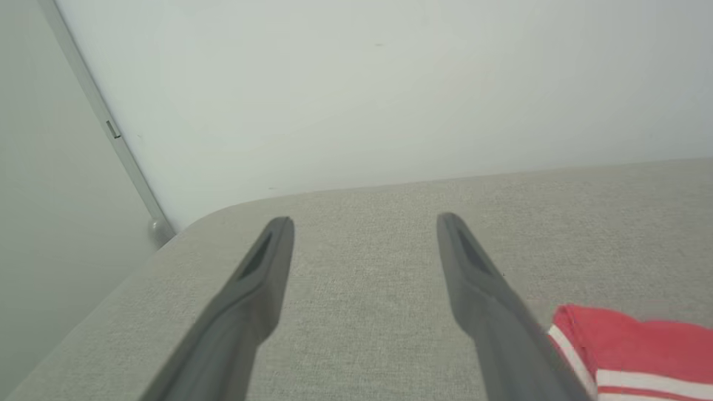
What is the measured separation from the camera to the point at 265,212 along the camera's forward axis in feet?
1.609

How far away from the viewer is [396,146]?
64.5 cm

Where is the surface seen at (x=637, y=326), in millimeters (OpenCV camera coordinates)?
(166, 75, 197)

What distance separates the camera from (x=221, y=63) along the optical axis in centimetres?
64.7

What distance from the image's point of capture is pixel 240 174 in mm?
757

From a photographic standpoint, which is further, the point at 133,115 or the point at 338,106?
the point at 133,115

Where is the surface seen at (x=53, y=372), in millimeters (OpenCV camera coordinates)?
(-256, 146, 313)

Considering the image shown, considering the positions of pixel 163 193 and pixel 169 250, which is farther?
pixel 163 193

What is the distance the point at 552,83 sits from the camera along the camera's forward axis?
0.536m

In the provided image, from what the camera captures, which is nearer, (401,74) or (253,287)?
(253,287)

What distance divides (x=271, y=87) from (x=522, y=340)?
0.651 metres

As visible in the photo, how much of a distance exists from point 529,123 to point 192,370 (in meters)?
0.617

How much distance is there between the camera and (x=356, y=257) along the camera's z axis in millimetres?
341

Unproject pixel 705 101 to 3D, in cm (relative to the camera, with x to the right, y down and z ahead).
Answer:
(53.3, -15.2, 49.5)

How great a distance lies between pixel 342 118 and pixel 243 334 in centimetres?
59.3

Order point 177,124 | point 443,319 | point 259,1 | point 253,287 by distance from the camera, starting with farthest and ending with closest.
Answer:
point 177,124 → point 259,1 → point 443,319 → point 253,287

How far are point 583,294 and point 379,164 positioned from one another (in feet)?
1.527

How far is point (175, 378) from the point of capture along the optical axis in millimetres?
63

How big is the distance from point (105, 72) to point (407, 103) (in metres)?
0.583

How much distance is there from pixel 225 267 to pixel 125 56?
53.5 centimetres

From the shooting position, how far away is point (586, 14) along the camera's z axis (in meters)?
0.483

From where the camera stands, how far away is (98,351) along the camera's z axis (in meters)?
0.321

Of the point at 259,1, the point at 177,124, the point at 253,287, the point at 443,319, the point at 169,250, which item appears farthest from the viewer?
the point at 177,124
